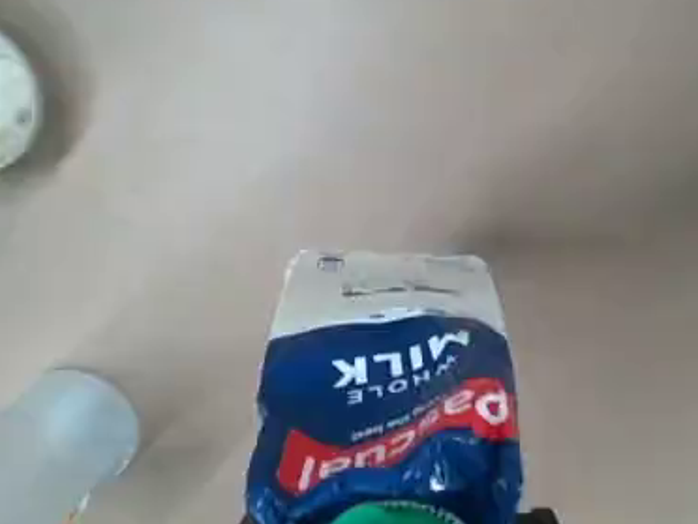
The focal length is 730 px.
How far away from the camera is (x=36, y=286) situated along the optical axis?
1.697 feet

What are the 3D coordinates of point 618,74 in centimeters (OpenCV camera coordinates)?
(15.9, -11.1, 41.9)

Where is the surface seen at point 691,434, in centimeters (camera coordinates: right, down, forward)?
(23.7, 11.9, 46.9)

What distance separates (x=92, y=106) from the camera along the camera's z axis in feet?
1.565

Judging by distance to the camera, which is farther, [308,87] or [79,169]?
[79,169]

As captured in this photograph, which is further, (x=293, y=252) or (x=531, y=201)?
(x=293, y=252)

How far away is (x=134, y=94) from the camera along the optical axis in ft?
1.545

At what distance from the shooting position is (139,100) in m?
0.471

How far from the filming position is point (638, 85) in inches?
16.46

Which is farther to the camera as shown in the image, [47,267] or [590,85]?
[47,267]

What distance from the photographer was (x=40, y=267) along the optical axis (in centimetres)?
51.3

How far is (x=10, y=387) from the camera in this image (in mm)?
543

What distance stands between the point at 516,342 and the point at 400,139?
152 mm

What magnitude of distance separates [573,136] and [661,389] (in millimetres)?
182

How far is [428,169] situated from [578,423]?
20.2 cm

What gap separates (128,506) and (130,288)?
0.172 metres

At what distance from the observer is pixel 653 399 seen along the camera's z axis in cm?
46.7
